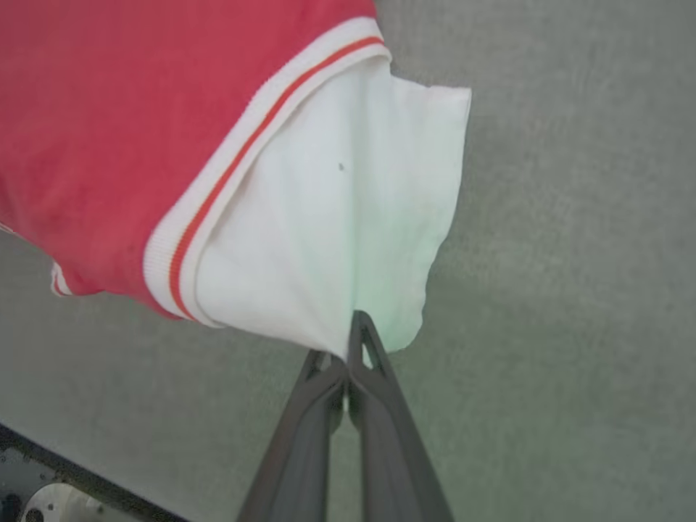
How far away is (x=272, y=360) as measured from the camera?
170 mm

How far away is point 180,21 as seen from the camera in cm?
14.6

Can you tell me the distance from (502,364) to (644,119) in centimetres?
12.5

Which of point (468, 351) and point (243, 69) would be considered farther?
point (468, 351)

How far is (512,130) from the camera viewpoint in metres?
0.160

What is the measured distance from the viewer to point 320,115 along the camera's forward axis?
0.114 meters

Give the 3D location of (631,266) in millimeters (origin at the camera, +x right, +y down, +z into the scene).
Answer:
(121, 2, 153)

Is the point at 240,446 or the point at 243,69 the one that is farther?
the point at 240,446

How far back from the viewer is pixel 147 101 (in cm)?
14.6

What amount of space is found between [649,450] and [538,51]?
0.608ft

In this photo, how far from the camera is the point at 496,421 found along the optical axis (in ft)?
0.527

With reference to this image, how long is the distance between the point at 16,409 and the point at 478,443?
0.794ft

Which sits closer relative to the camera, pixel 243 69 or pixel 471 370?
pixel 243 69

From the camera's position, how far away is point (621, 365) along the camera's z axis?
0.508 ft

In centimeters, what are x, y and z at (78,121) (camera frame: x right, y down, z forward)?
(-11.8, -6.1, 15.0)

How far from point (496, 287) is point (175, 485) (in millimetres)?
184

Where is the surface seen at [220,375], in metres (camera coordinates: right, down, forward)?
(-0.062, 0.056, 0.172)

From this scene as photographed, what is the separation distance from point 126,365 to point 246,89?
0.480ft

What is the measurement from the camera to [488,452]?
0.161 metres

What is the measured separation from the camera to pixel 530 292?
15.8 centimetres

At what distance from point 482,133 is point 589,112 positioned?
0.156 ft
